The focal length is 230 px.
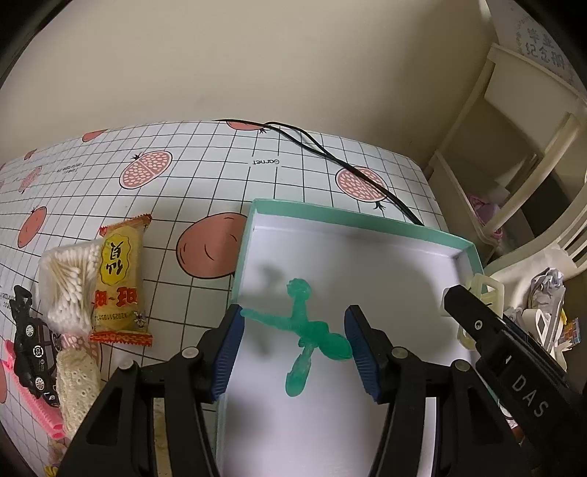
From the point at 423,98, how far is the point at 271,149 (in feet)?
0.94

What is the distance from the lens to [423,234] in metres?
0.19

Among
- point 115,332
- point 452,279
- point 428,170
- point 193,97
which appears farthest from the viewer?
point 428,170

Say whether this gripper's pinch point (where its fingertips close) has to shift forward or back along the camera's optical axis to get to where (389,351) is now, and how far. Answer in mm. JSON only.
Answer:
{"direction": "back", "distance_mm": 53}

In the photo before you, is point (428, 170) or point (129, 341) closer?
point (129, 341)

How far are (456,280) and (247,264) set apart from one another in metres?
0.21

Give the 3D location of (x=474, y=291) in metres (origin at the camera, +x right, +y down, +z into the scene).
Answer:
(0.126, 0.027, 0.117)

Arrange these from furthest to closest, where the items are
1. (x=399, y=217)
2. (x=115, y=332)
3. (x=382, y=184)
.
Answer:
(x=382, y=184) → (x=399, y=217) → (x=115, y=332)

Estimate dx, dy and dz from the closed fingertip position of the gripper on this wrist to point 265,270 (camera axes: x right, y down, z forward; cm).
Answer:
(-2.0, -2.1, 3.7)

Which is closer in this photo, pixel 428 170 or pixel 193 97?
pixel 193 97

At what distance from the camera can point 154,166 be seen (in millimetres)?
213

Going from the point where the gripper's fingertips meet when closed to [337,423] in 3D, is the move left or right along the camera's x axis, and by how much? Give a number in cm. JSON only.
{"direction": "right", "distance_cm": 3.0}

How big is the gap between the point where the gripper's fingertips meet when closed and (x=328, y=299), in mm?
43

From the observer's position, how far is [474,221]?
24.9 cm

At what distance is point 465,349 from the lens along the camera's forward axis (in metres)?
0.16

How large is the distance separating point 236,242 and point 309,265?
0.204 feet

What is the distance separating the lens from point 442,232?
0.18m

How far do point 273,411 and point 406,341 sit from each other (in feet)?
0.38

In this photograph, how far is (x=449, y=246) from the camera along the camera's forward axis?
0.648 feet

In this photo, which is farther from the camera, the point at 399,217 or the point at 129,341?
the point at 399,217

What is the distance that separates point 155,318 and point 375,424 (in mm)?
177

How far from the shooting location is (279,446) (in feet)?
0.35

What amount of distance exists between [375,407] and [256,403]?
3.33 inches

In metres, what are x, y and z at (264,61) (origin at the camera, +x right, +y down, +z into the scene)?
(-0.043, -0.289, 0.248)

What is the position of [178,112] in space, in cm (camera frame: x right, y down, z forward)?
(-20.7, -25.1, 31.1)

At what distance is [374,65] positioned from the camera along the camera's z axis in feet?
0.79

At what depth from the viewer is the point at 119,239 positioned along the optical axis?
134mm
